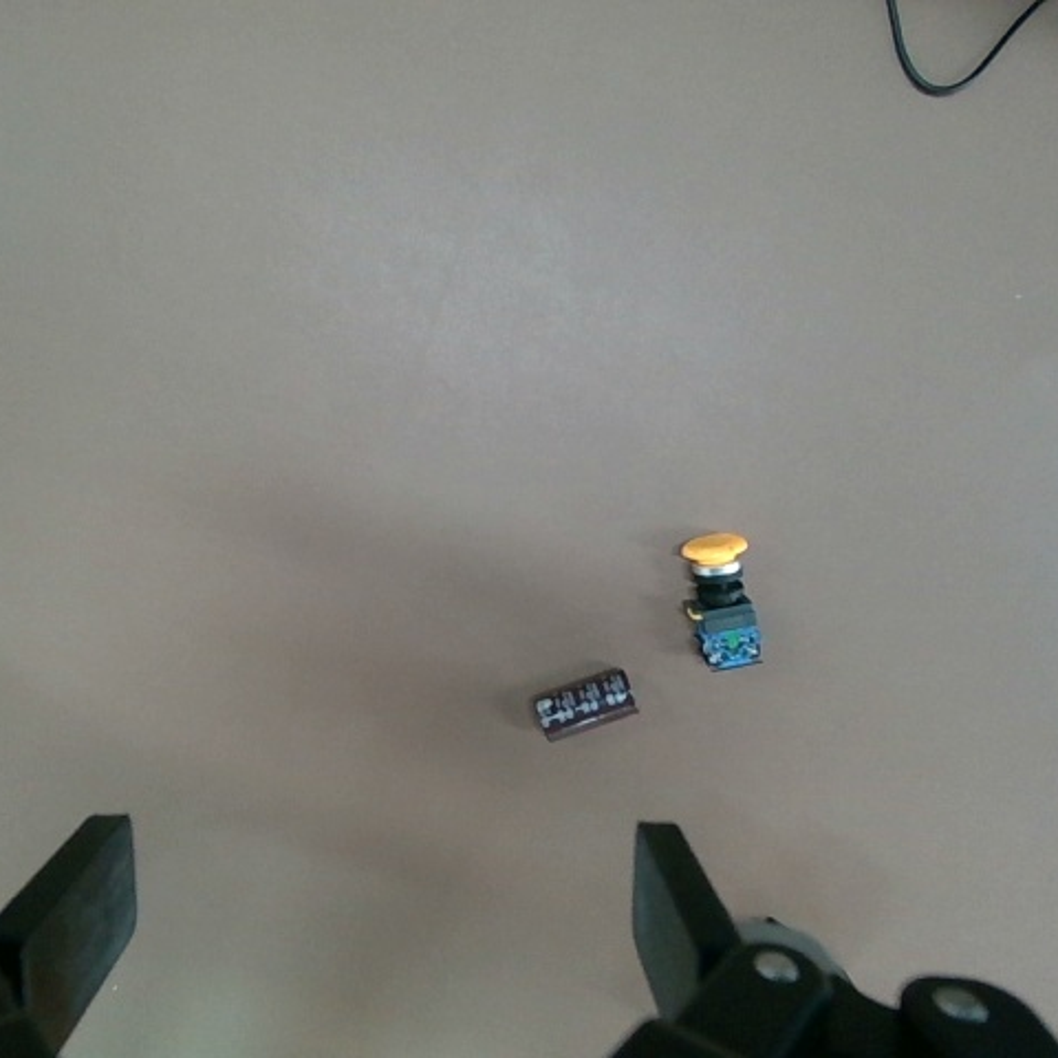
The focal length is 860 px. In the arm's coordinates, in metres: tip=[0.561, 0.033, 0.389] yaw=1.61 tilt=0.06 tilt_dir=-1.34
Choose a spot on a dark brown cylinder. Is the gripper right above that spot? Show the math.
Dark brown cylinder: at (587, 702)
Where the gripper would land: (461, 547)
Offset right in the image: about 0.078 m
Offset up in the image: about -0.095 m
Image right, in the arm's axes = (cos(yaw), sin(yaw)) = (cos(1.61), sin(1.61)) = (-0.039, 0.999)
Image up, in the arm's axes = (-sin(yaw), cos(yaw)) = (-0.999, -0.039)
Move = offset right * image right + offset up * image up = 0.078 * (-0.039, 0.999) + (-0.095) * (-0.999, -0.039) = (0.092, 0.082) m
New position = tip + move = (0.561, 0.033) + (0.092, 0.082) = (0.653, 0.115) m
Length of the move = sqrt(0.092^2 + 0.082^2) = 0.123 m
Lined up (within 0.02 m)? 0.123 >= 0.02, so no
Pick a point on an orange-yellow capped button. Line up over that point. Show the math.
Orange-yellow capped button: at (719, 596)
Where the gripper would land: (461, 547)
Offset right in the image: about 0.157 m
Offset up in the image: about -0.026 m
Image right, in the arm's axes = (cos(yaw), sin(yaw)) = (cos(1.61), sin(1.61)) = (-0.039, 0.999)
Image up, in the arm's axes = (-sin(yaw), cos(yaw)) = (-0.999, -0.039)
Move = offset right * image right + offset up * image up = 0.157 * (-0.039, 0.999) + (-0.026) * (-0.999, -0.039) = (0.020, 0.158) m
New position = tip + move = (0.561, 0.033) + (0.020, 0.158) = (0.581, 0.191) m
Length of the move = sqrt(0.020^2 + 0.158^2) = 0.159 m
Lined up already (within 0.02 m)? 0.159 >= 0.02, so no
